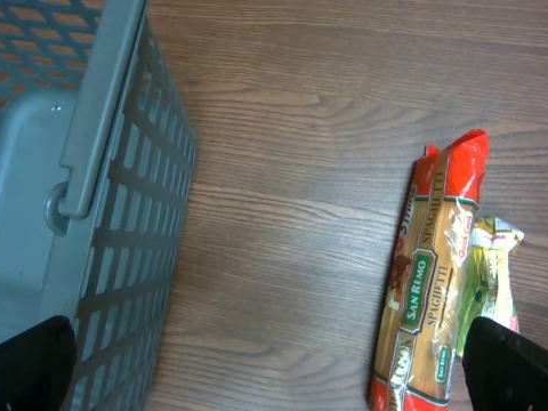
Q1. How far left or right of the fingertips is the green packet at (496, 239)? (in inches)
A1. Right 8.5 inches

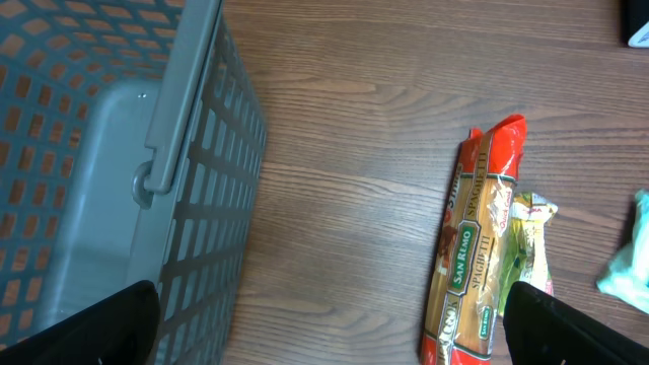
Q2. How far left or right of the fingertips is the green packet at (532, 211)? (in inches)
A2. Right 8.5 inches

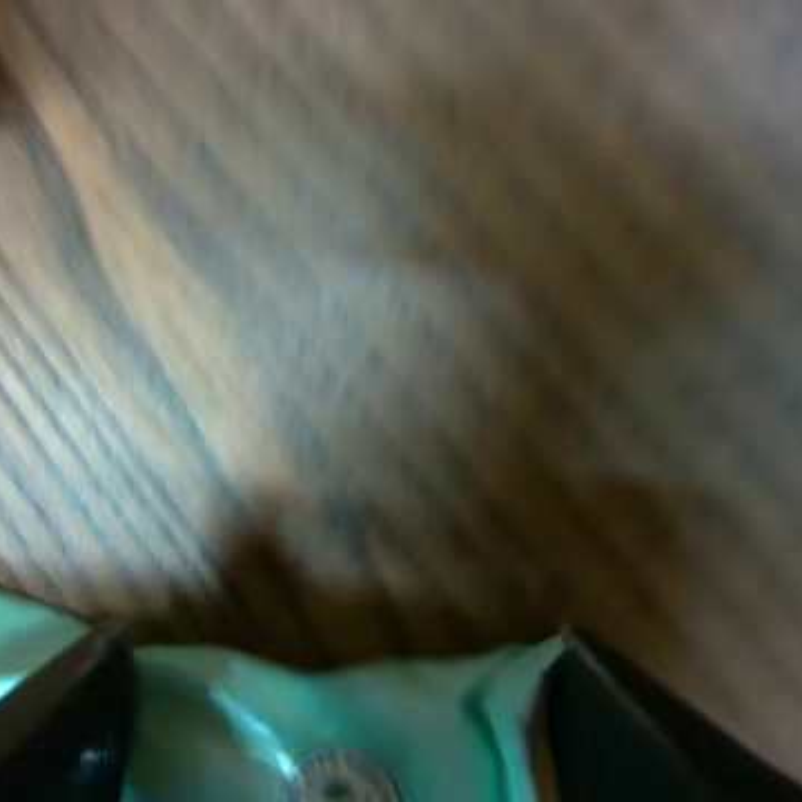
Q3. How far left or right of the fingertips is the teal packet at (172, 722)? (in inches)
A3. Left 0.8 inches

